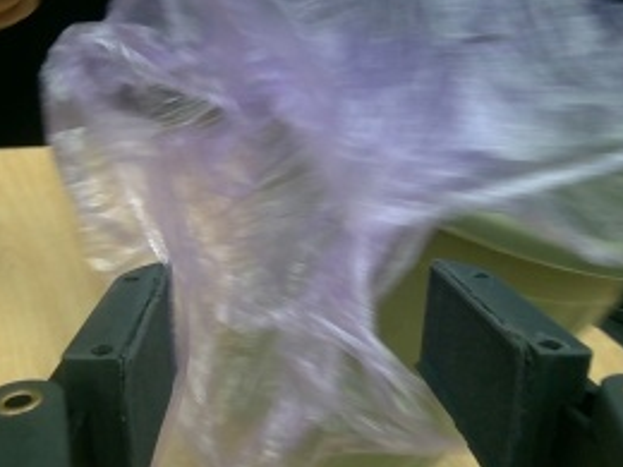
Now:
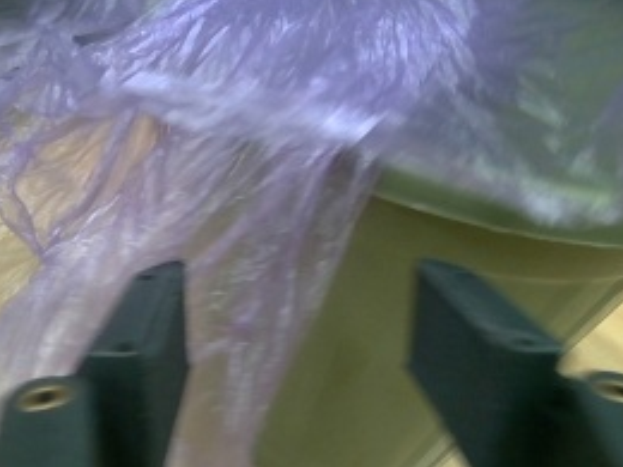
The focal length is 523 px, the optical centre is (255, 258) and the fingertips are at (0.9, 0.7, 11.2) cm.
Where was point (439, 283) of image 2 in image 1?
[458, 284]
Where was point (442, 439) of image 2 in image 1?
[425, 447]
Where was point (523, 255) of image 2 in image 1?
[515, 274]
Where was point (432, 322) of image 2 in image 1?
[447, 322]
